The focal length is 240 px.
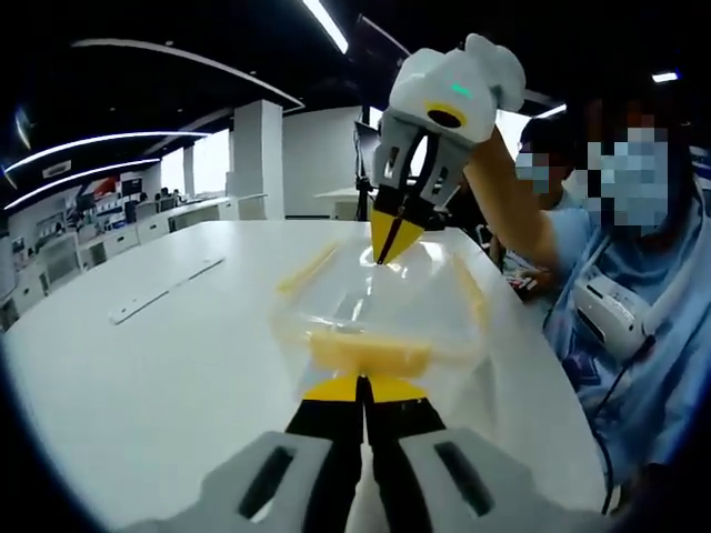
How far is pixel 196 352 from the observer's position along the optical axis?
0.19 metres

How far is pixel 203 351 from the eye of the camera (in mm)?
190

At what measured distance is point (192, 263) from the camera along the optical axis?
1.401 feet

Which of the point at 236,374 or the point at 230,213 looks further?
the point at 230,213

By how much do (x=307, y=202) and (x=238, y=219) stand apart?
214.5cm

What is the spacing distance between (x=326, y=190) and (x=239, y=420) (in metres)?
4.87

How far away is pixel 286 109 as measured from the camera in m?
4.07

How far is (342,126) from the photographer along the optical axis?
163.98 inches

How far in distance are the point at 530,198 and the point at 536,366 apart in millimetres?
217

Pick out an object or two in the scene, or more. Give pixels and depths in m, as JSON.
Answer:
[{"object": "end latch", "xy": [368, 351], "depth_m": 0.110}, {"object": "flat grey strip", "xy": [167, 291], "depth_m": 0.301}]

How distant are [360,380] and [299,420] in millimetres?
43

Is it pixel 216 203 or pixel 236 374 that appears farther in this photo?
pixel 216 203

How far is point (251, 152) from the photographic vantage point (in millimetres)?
3559

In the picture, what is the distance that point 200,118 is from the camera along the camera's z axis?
3.33m

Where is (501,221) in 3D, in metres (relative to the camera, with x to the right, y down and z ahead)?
(0.192, -0.059, 0.277)

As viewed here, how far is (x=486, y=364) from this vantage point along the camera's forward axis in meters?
0.18

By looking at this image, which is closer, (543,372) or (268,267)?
(543,372)

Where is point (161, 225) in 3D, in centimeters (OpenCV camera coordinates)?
(-196.2, -38.1, 165.6)
